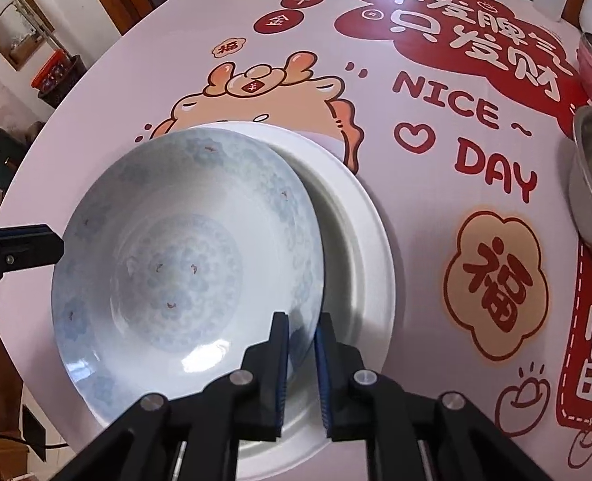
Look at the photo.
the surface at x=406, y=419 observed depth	58 mm
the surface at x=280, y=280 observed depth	144 mm
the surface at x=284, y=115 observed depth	204 mm
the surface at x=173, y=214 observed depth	170 mm
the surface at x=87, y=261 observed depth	161 mm
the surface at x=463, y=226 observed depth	157 mm
